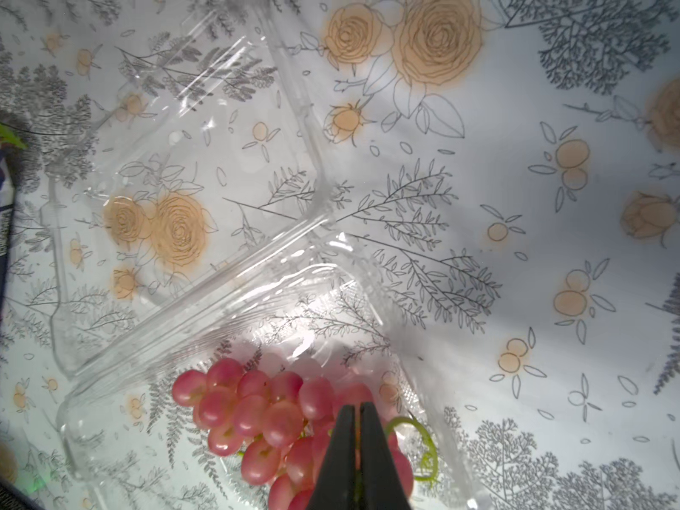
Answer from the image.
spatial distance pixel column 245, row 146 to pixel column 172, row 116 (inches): 2.1
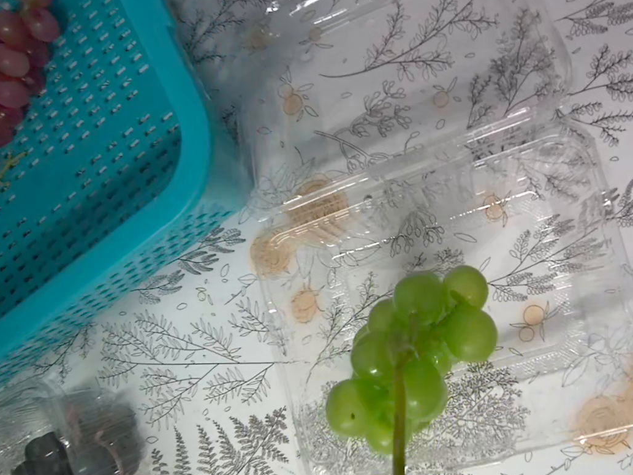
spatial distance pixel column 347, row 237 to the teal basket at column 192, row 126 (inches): 4.5
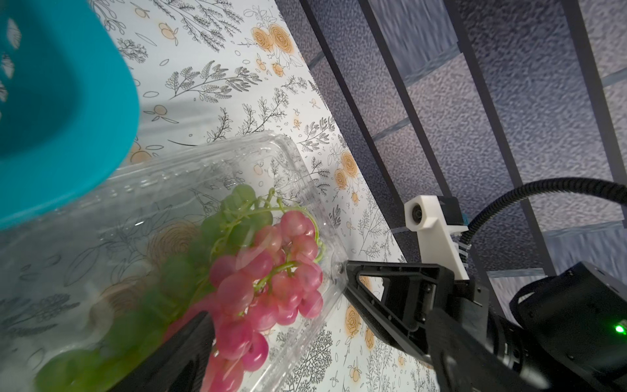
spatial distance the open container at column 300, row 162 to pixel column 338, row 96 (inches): 8.1
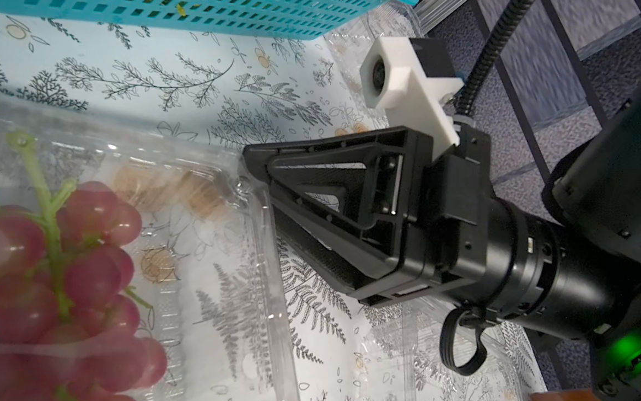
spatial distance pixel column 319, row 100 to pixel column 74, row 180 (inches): 9.4
